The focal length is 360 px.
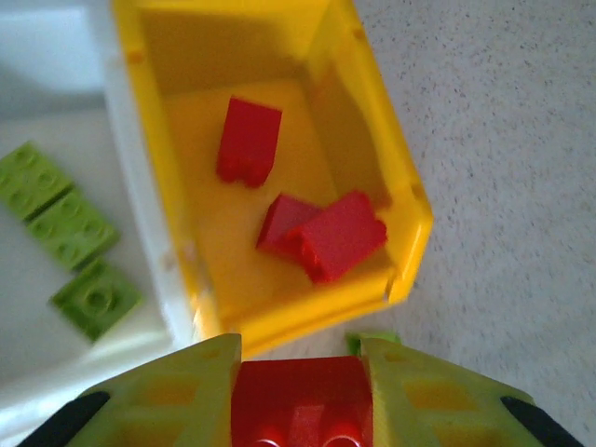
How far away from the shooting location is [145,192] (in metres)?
0.147

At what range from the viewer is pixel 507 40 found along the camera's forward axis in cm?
32.5

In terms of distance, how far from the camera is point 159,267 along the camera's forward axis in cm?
14.2

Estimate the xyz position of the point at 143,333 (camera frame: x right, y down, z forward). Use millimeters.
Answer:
(-88, 64, 207)

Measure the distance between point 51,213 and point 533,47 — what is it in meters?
0.407

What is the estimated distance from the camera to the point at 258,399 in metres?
0.073

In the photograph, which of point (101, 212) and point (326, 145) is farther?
point (326, 145)

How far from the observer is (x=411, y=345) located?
24.6 cm

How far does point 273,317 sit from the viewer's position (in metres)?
0.183

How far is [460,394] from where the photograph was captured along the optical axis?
6.6 centimetres

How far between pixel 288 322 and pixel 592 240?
0.282m

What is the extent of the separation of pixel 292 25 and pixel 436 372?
0.644ft

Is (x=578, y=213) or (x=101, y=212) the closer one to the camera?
(x=101, y=212)

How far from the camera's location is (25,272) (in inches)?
7.78

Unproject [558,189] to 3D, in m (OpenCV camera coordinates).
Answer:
(0.221, -0.028, 0.305)

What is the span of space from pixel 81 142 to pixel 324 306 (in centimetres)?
17.4

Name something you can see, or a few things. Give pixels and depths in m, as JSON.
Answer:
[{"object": "red brick", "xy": [300, 410], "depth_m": 0.072}, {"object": "yellow bin", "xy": [411, 197], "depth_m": 0.178}, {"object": "white bin", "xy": [42, 56], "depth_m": 0.172}]
